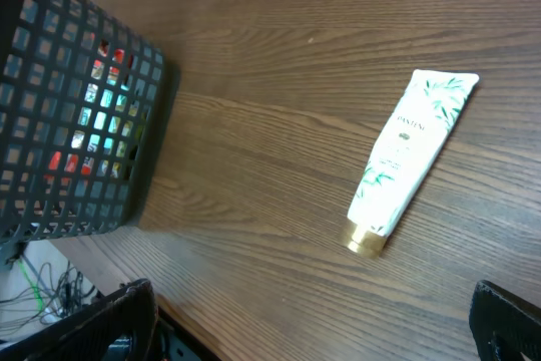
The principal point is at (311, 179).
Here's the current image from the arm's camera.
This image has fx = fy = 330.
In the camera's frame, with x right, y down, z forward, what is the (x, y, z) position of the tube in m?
(0.112, -0.056, 0.334)
